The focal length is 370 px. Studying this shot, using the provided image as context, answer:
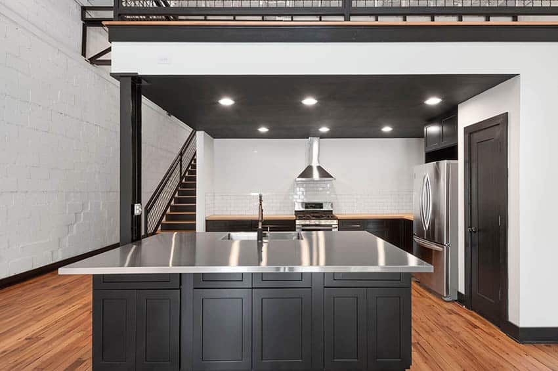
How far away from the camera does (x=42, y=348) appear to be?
3.17 metres

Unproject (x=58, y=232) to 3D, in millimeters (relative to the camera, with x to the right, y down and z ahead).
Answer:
(-3441, 728, 5816)

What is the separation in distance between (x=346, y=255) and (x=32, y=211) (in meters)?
4.69

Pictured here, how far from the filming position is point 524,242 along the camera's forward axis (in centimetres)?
339

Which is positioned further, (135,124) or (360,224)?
(360,224)

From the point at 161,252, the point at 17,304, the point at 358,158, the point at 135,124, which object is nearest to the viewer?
the point at 161,252

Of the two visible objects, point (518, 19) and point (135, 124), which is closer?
point (135, 124)

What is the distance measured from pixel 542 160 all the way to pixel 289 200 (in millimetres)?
4536

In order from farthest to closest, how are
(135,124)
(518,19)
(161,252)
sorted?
(518,19), (135,124), (161,252)

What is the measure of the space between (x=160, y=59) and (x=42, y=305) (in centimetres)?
315

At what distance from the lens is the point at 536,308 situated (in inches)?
133

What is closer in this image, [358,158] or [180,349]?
[180,349]

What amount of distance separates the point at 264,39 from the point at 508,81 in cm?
234

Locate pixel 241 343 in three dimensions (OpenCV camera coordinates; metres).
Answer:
(-0.26, 1.09, 2.58)

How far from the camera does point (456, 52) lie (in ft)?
10.8

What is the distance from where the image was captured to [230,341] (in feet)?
8.48

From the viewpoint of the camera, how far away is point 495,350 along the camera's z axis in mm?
3162

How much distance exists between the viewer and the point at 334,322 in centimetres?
260

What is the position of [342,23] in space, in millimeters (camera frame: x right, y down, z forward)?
(553, -1416, 3252)

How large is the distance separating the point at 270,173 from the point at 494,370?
203 inches

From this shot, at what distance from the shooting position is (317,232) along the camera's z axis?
4.17m

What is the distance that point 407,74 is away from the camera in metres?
3.32

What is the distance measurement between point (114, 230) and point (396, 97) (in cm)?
599
